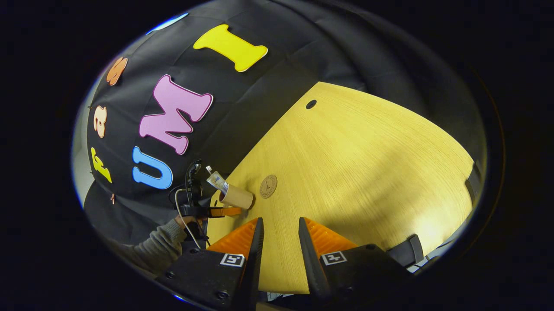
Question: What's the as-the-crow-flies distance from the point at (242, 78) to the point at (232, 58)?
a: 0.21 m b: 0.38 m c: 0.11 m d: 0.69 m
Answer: c: 0.11 m

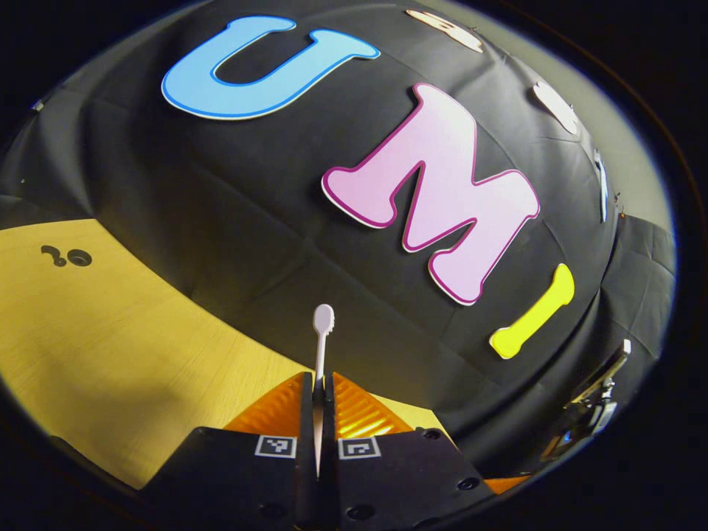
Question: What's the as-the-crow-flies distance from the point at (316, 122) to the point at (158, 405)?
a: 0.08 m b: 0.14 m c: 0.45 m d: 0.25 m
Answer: c: 0.45 m

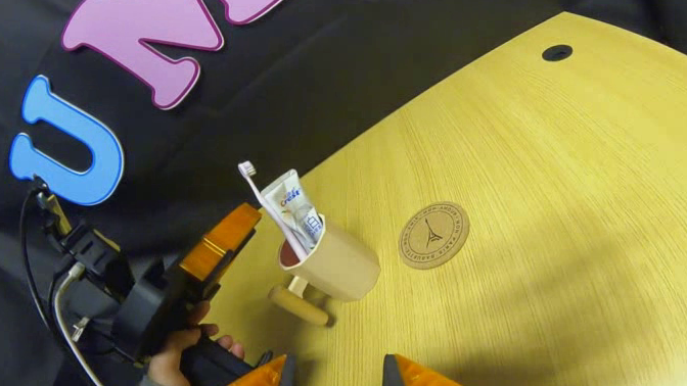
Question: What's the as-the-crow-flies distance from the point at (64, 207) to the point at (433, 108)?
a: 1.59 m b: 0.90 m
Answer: b: 0.90 m

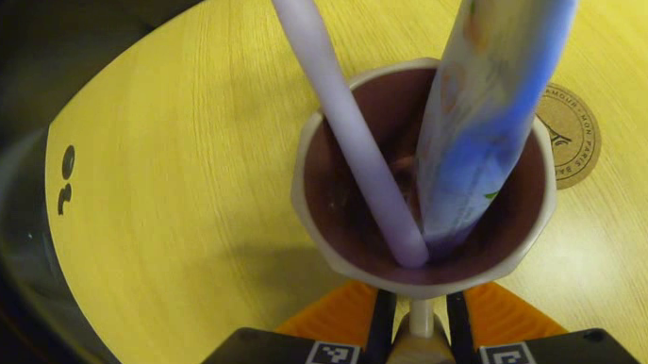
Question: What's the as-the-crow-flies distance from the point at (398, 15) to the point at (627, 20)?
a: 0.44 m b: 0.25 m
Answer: b: 0.25 m

